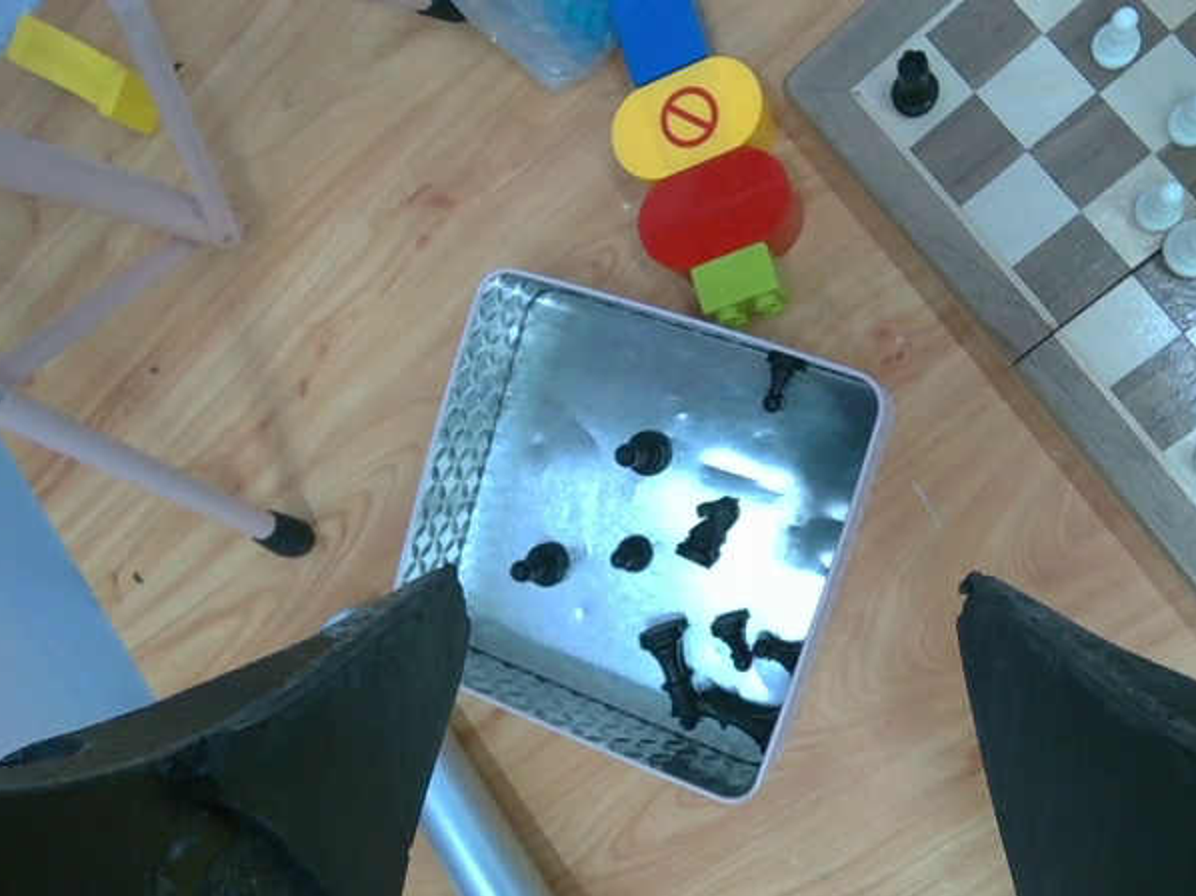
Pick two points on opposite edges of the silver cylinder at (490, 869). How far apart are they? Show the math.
Real size ≈ 3.2 cm
Opposite edges: (459, 891), (522, 848)
Size in the image = √((522 - 459)² + (891 - 848)²) = 76 px
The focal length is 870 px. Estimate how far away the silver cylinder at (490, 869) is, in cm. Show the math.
Depth = focal length × real size / size in the image = 870 × 3.2 / 76 = 36.6 cm
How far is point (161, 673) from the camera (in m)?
0.458
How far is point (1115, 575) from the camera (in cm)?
33.6
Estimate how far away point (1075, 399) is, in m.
0.314
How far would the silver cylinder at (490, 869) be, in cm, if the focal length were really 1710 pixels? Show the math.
Depth = focal length × real size / size in the image = 1710 × 3.2 / 76 = 72.0 cm
